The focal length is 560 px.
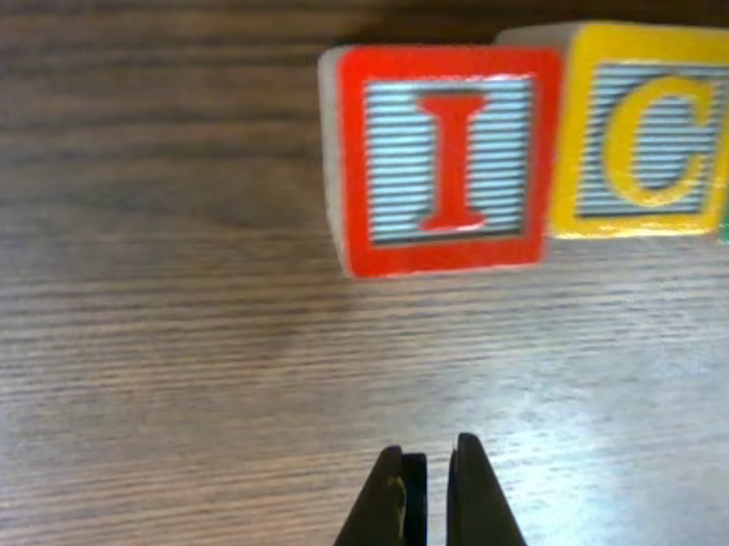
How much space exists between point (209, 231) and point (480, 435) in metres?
0.077

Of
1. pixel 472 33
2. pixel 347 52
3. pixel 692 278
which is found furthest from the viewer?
pixel 692 278

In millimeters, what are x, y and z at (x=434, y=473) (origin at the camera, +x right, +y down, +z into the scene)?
(17, 49, 132)

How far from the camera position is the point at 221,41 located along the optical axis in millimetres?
93

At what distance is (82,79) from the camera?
9.2 centimetres

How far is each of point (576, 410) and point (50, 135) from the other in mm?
123

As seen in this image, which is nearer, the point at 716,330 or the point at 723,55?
the point at 723,55

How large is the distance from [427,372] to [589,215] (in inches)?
2.16

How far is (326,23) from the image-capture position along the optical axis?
0.094 metres

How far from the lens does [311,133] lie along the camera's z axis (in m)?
0.100

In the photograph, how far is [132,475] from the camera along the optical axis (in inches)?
4.72

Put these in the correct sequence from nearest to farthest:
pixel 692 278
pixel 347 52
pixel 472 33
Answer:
pixel 347 52, pixel 472 33, pixel 692 278

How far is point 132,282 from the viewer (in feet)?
0.345

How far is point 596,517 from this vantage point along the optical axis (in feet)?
0.480

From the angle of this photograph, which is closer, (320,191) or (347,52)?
(347,52)

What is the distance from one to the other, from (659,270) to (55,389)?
0.128 metres

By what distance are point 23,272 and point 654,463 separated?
15.3 cm

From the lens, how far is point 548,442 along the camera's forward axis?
13.4 centimetres

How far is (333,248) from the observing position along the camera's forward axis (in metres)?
0.108

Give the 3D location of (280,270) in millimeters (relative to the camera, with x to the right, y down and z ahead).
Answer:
(-16, 0, 108)

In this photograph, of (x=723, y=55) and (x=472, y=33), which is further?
(x=472, y=33)

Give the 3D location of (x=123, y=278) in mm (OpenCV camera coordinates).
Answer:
(-43, 1, 105)
